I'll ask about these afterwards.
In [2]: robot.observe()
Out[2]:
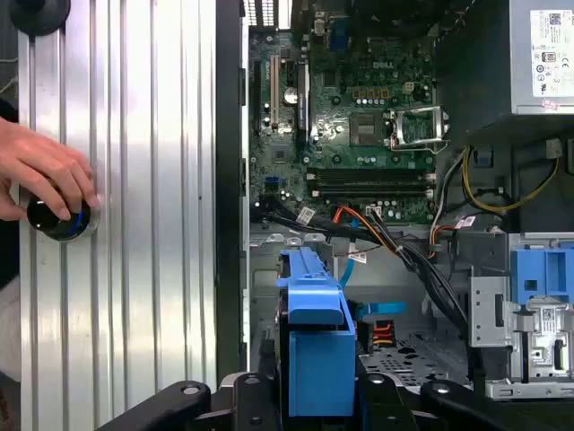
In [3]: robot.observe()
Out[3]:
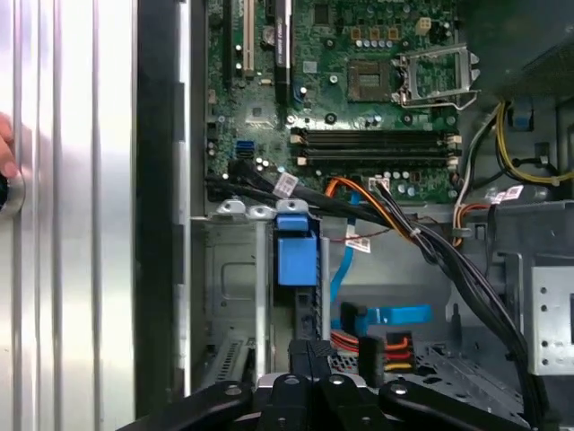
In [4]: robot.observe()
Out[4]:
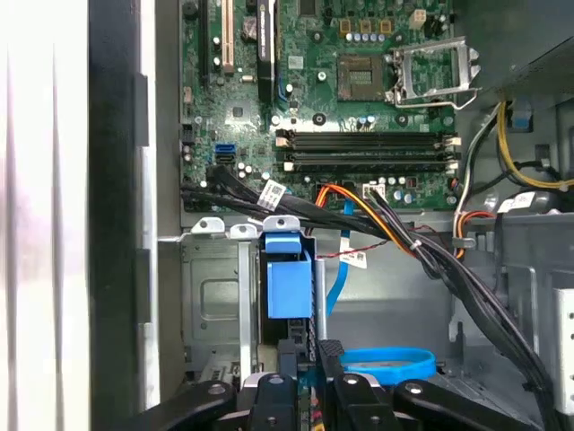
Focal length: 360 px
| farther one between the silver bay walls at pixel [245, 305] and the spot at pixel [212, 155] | The spot at pixel [212, 155] |
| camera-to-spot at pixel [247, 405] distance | 4.2 in |
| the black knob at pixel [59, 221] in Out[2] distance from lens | 16.2 in |
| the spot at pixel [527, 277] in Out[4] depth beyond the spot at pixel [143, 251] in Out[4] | 3.5 in |
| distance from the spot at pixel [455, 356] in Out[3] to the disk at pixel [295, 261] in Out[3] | 9.4 in |
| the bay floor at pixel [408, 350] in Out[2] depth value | 16.4 in |
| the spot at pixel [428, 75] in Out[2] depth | 18.0 in |
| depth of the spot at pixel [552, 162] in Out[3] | 14.1 in |
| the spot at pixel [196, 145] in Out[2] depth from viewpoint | 18.4 in |
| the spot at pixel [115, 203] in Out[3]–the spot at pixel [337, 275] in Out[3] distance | 9.2 in |
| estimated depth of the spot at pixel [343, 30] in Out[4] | 12.4 in |
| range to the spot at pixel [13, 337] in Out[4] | 12.3 in |
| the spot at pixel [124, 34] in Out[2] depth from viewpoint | 18.5 in |
